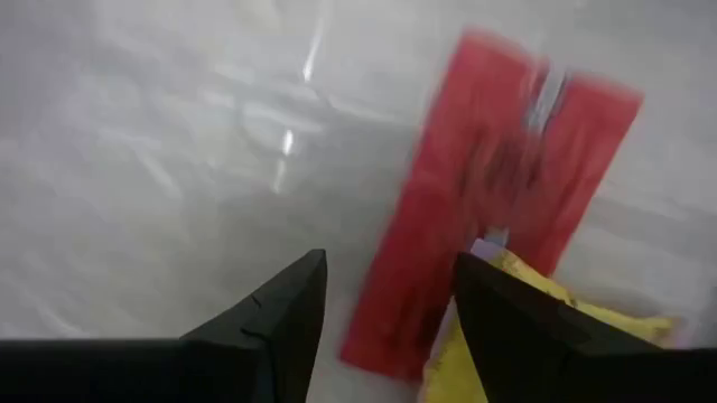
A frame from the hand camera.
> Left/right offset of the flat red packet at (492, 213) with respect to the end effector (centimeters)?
3 cm to the right.
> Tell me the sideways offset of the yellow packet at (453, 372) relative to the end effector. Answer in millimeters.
18 mm to the right.
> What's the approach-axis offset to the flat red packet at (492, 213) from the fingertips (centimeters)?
1 cm.
